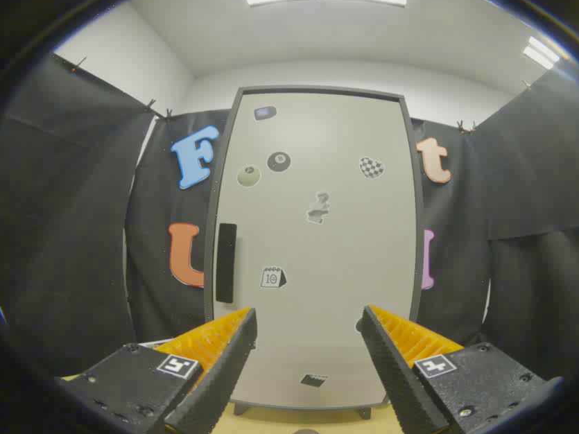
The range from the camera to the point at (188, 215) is 40.9 inches.
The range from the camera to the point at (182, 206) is 41.5 inches.
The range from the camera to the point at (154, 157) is 44.0 inches.
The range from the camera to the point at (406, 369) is 2.6 inches.
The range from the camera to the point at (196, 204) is 41.3 inches.
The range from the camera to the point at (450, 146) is 35.0 inches.
